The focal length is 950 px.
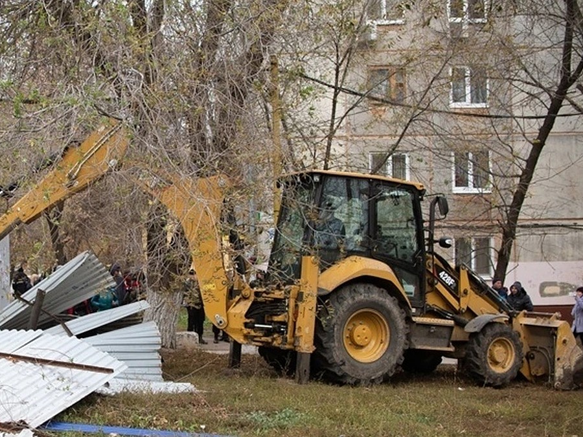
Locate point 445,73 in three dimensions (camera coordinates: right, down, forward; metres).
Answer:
(2.98, -2.80, 18.47)

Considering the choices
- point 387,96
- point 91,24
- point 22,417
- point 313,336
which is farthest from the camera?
point 387,96

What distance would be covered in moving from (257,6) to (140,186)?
103 inches

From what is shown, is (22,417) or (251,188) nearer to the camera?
(22,417)

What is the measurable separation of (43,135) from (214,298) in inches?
125

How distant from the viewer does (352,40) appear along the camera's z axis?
15.9 m

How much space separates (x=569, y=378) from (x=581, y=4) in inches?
356

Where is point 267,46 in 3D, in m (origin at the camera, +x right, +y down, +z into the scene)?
(-0.29, -2.05, 11.36)

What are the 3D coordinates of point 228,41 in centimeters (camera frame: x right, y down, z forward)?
(-73, -205, 1098)

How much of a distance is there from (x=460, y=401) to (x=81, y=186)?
4.95 meters

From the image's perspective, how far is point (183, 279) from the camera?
36.9 feet

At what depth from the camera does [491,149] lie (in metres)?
20.4

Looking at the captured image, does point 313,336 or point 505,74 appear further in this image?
point 505,74

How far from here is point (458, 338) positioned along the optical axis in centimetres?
1286

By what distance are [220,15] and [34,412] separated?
5.21 meters

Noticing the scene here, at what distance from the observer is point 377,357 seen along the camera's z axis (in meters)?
11.8

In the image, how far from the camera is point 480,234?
76.1 ft

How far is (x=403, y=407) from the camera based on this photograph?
9756mm

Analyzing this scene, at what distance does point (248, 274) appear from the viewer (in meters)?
11.7

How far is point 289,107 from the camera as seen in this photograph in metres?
12.1

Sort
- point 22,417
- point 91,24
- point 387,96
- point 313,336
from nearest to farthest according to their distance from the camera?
1. point 22,417
2. point 91,24
3. point 313,336
4. point 387,96

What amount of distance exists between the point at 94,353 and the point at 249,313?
9.14 ft
